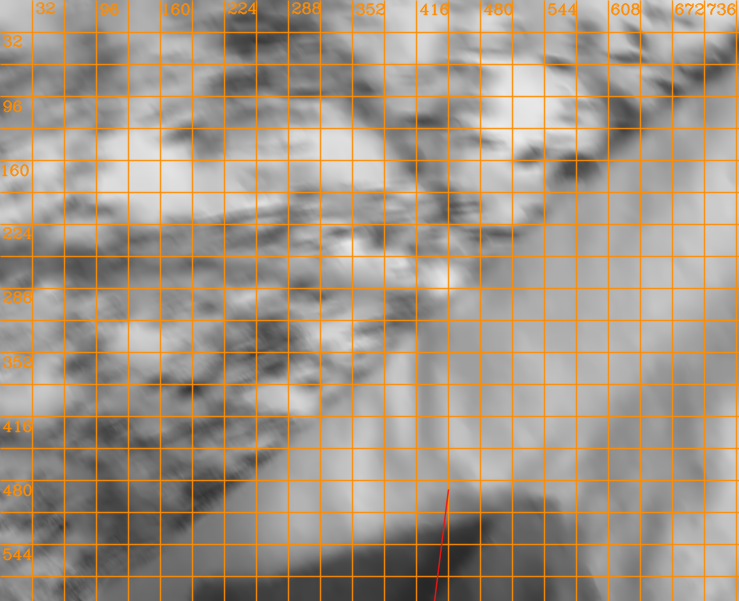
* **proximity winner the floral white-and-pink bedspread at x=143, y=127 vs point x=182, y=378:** the floral white-and-pink bedspread at x=143, y=127
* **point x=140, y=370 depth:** 30cm
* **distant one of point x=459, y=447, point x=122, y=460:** point x=122, y=460
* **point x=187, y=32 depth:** 21cm
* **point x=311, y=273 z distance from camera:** 27cm
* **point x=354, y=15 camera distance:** 21cm
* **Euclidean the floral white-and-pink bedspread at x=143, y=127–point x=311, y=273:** 8cm
